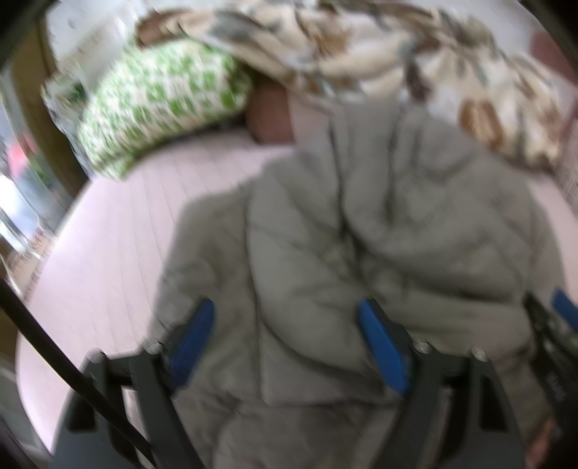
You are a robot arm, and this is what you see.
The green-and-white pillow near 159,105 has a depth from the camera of 0.277 metres.
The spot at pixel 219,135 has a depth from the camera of 0.416 metres.
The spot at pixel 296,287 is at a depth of 0.111 metres.
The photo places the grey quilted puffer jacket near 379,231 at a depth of 0.116 metres.
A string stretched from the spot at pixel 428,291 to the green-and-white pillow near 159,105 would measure 0.430 metres.
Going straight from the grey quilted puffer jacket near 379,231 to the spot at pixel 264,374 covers 0.102 metres.
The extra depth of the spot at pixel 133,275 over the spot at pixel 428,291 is 0.132 metres.
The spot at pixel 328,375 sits 0.101 metres from the camera.
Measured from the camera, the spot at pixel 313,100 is 0.314 metres away.
